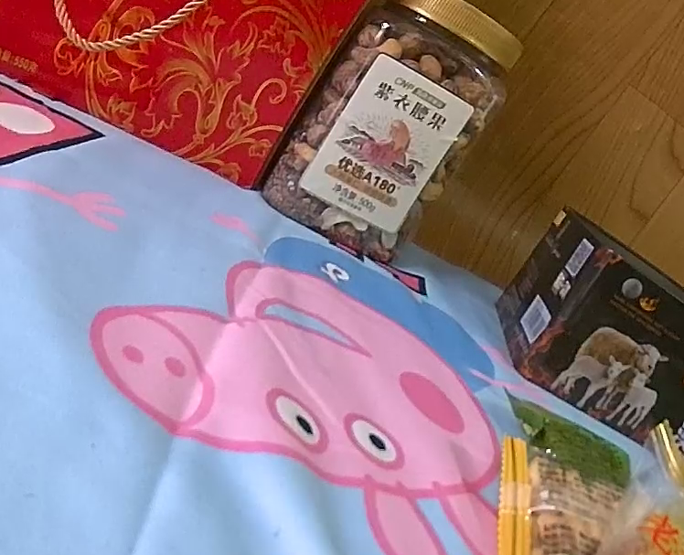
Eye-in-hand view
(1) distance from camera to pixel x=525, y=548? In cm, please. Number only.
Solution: 20.5
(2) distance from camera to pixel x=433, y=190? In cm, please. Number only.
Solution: 40.9
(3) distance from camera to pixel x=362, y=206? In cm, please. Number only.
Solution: 40.1
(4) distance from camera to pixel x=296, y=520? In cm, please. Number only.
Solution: 17.7
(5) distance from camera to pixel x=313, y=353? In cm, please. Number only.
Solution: 26.7
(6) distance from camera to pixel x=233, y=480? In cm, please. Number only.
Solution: 18.1
